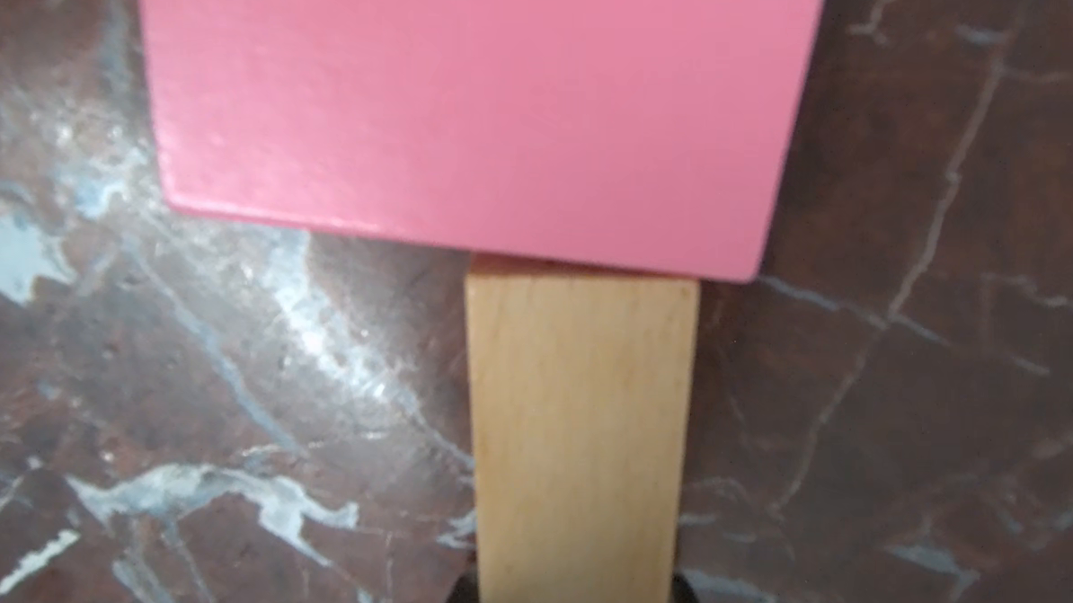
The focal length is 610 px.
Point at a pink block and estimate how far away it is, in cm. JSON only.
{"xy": [421, 73], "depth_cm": 5.6}
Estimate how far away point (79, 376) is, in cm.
8.5
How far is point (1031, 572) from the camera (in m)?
0.10
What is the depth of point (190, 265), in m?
0.08
